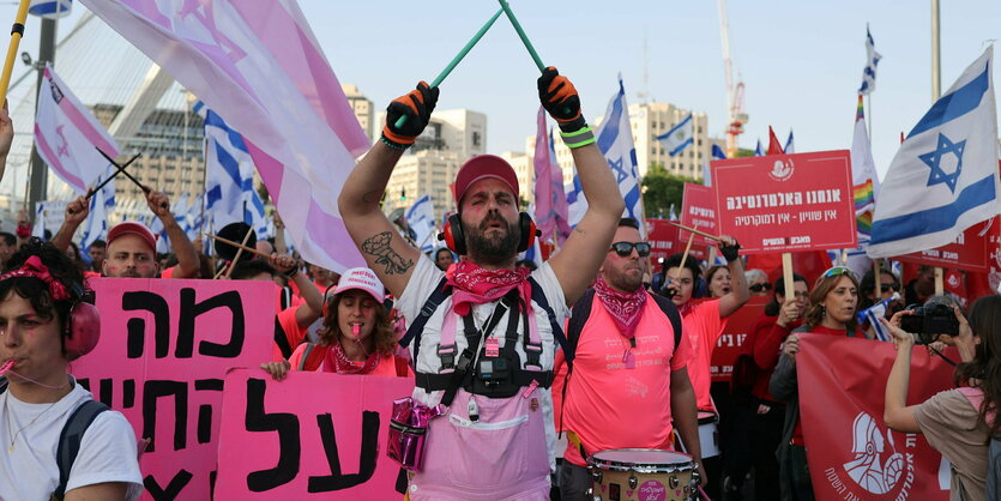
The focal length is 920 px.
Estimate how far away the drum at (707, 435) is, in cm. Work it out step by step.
Edges: (707, 411), (710, 458)
Real size ≈ 30.5 cm
Apparent size = sqrt((710 - 707)^2 + (458 - 411)^2) = 47 px
Depth = focal length * real size / apparent size = 920 * 30.5 / 47 = 597.0 cm
